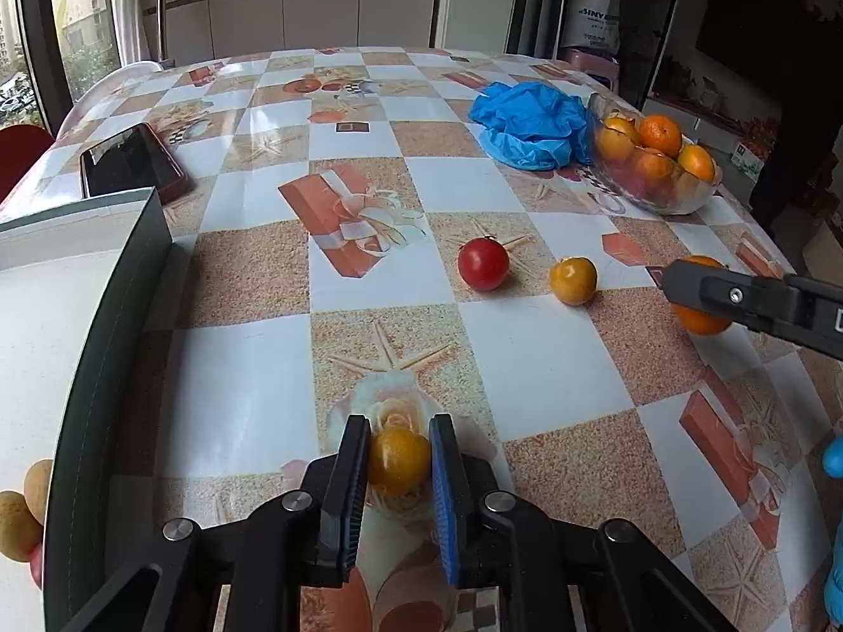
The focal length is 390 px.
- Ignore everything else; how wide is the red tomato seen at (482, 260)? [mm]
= 23
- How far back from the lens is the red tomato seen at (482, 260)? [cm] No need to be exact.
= 16
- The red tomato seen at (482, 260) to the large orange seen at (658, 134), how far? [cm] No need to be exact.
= 22
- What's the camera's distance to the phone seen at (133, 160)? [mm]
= 229
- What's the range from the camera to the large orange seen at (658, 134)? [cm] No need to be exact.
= 23
